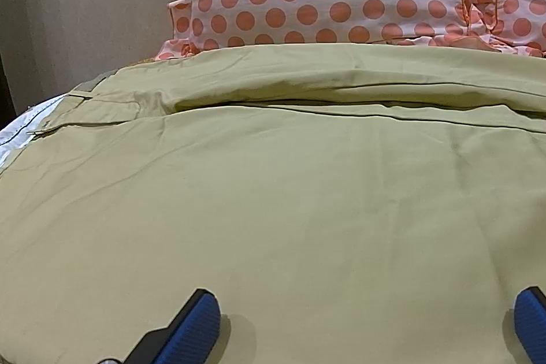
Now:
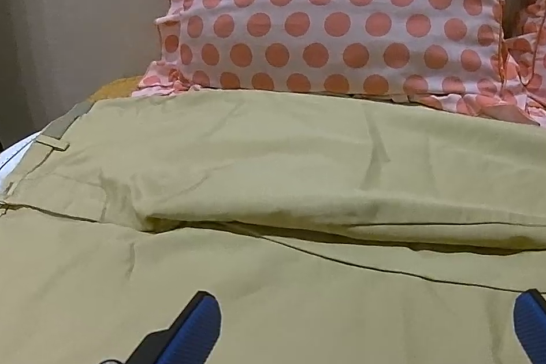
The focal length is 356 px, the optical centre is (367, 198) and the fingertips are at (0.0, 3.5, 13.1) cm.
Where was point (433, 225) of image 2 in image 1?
[399, 85]
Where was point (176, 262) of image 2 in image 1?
[200, 124]
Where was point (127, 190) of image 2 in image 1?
[159, 95]
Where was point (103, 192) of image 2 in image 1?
[136, 104]
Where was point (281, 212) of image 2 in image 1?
[283, 82]
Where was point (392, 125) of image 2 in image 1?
[372, 55]
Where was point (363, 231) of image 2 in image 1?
[345, 93]
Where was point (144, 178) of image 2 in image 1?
[172, 89]
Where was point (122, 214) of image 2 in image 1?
[154, 110]
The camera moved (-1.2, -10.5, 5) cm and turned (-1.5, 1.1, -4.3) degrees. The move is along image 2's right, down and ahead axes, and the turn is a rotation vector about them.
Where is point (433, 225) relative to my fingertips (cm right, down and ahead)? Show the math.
In image 1: (399, 85)
Lens distortion: small
With the camera's turn undone = (399, 85) rotated by (1.5, -1.1, 4.3) degrees = (401, 77)
Shift in y = 77 - 225 = -148 px
Pixels from centre = 77 - 198 = -121 px
Depth = (focal length * move down - pixels from centre * move ahead) / shift = (356 * (-10.5) - (-121) * 5) / (-148) = (-3738 - (-605)) / (-148) = -3133 / (-148) = 21.2 cm
Right of the camera = (x - centre x) * depth / focal length = (433 - 367) * 21.2 / 356 = 3.9 cm
Down from the camera = (y - centre y) * depth / focal length = (225 - 198) * 21.2 / 356 = 1.6 cm
Offset = (right, down, depth) - fingertips = (3.9, 1.6, 21.2) - (0.0, 3.5, 13.1) = (3.9, -1.9, 8.1) cm
Between the fingers? no
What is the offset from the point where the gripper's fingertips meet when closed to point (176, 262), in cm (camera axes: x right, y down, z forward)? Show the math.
In image 1: (200, 124)
Lens distortion: too large to triangulate
Estimated depth ~ 17.7 cm
Right of the camera ~ -10.8 cm
Down from the camera ~ 3.6 cm
Offset = (right, down, depth) - fingertips = (-10.8, 3.6, 17.7) - (0.0, 3.5, 13.1) = (-10.8, 0.1, 4.6) cm
Between the fingers? no
